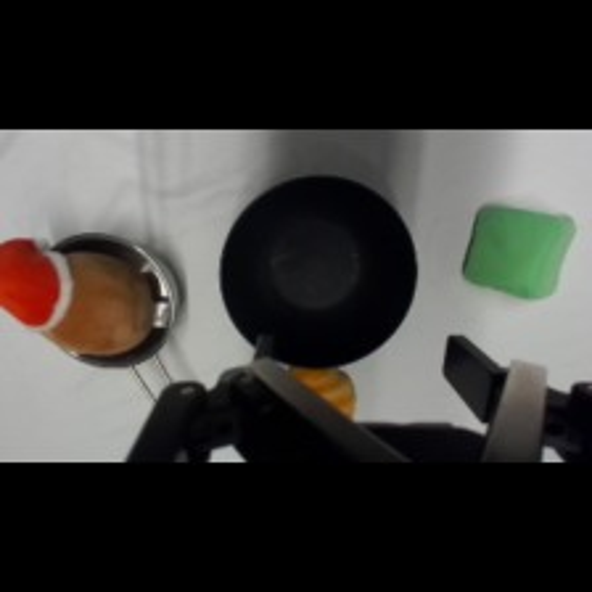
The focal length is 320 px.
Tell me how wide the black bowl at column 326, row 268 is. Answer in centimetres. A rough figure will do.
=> 17
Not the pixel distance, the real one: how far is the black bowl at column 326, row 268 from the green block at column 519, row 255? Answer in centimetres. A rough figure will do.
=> 18
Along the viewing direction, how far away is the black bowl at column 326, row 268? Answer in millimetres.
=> 340
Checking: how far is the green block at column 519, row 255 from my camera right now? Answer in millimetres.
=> 304
